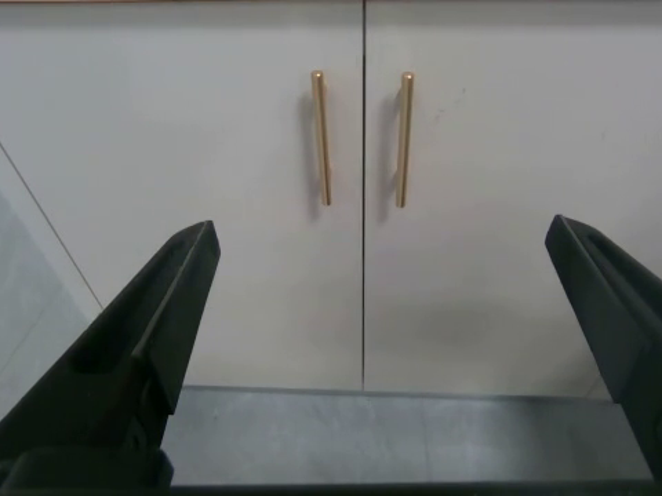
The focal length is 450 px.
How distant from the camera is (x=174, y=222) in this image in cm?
52.9

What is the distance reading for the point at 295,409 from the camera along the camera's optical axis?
0.822 metres

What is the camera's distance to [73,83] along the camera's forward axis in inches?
16.18

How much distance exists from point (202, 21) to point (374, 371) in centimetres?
53.6

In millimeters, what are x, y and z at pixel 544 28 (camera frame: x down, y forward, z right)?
(-165, 331, 160)

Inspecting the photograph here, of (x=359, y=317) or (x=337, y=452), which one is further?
(x=337, y=452)

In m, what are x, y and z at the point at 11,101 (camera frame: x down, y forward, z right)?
(-0.137, 0.433, -0.297)

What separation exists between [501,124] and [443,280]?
0.201 meters

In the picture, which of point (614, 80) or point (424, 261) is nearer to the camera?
point (614, 80)

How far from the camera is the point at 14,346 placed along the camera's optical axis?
1.818 ft

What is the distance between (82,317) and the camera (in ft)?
2.221

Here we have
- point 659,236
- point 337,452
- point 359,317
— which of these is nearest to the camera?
point 659,236

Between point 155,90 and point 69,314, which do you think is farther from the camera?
point 69,314

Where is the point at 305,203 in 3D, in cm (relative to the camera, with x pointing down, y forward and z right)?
(-4.7, 48.2, -2.6)

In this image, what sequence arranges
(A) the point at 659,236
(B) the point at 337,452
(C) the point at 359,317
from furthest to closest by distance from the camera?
1. (B) the point at 337,452
2. (C) the point at 359,317
3. (A) the point at 659,236

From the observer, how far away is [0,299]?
53.4cm

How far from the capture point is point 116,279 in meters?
0.606

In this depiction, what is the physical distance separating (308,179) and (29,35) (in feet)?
0.850

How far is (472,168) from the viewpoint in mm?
419

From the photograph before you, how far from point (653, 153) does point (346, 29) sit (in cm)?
29.8

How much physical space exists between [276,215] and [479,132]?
0.227m

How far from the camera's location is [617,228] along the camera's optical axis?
0.458m

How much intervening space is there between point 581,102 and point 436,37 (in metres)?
0.137
